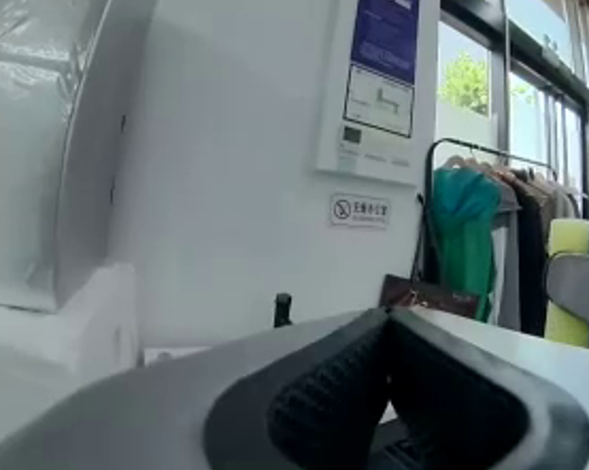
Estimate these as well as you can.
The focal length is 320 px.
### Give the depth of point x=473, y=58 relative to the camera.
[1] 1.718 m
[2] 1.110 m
1

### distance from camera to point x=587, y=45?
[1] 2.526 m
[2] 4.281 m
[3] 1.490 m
1

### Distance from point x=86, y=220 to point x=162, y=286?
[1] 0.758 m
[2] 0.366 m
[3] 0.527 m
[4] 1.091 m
2

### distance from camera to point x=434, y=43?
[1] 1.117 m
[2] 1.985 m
1

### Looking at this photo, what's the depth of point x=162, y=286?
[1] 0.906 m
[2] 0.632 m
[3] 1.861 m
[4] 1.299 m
1

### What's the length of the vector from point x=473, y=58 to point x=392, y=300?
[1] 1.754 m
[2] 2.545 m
1

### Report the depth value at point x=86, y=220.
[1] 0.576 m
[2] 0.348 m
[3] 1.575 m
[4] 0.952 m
1

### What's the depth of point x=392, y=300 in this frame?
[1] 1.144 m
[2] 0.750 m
1

